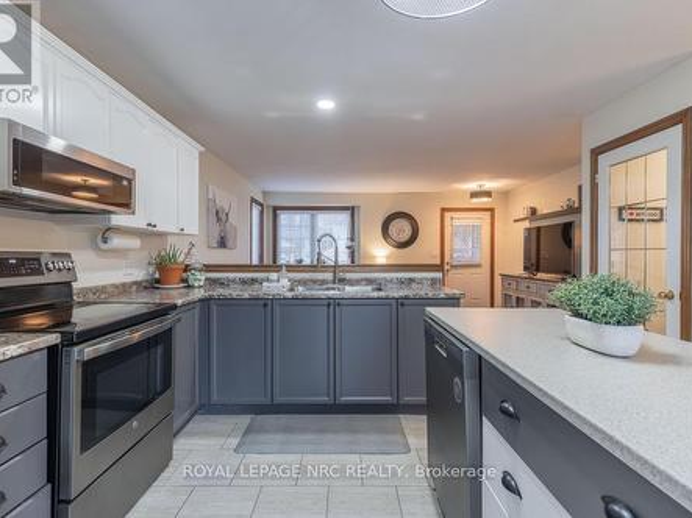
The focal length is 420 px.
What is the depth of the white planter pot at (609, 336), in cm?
114.6
